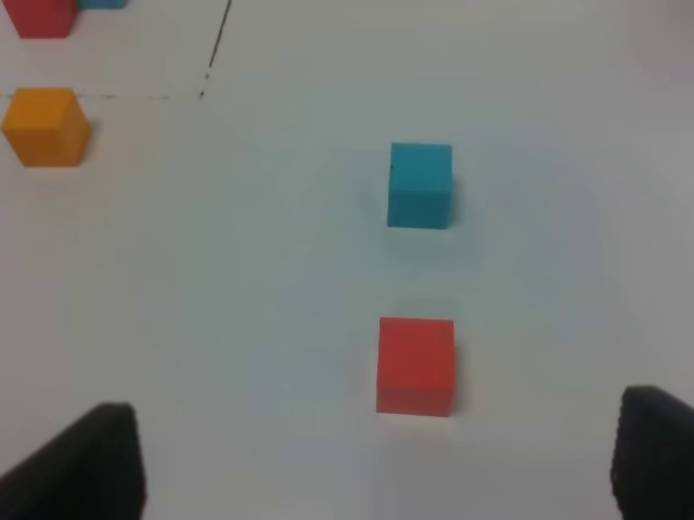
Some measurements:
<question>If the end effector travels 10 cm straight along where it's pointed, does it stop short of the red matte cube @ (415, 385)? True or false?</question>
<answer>true</answer>
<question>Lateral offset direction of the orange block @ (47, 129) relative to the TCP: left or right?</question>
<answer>left</answer>
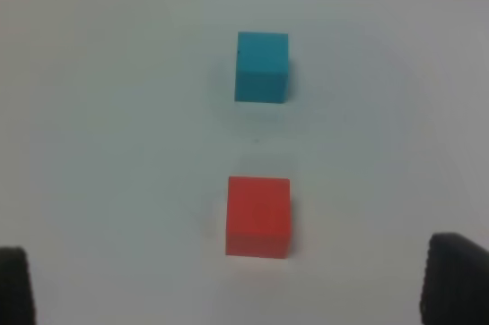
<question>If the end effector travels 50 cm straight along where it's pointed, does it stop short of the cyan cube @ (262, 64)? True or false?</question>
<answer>false</answer>
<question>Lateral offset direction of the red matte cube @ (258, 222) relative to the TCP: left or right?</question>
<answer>right</answer>
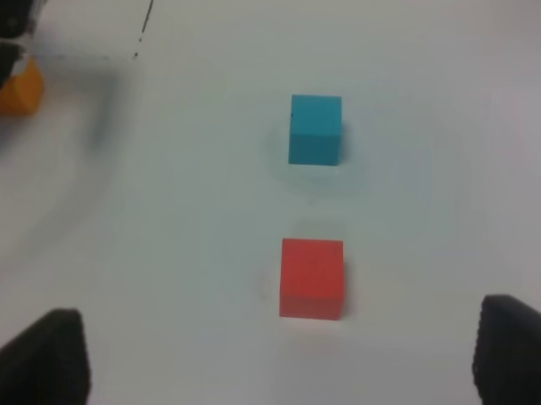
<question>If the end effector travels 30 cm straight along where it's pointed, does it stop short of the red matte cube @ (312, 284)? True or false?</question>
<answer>false</answer>
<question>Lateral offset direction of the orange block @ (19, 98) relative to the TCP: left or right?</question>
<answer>left</answer>
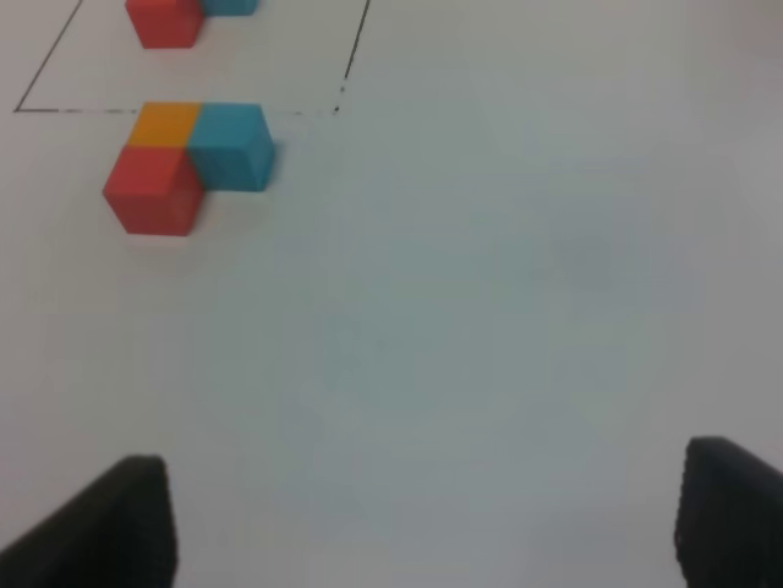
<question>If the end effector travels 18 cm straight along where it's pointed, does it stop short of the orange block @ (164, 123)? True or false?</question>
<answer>true</answer>
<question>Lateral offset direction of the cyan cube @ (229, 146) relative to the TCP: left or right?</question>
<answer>left</answer>
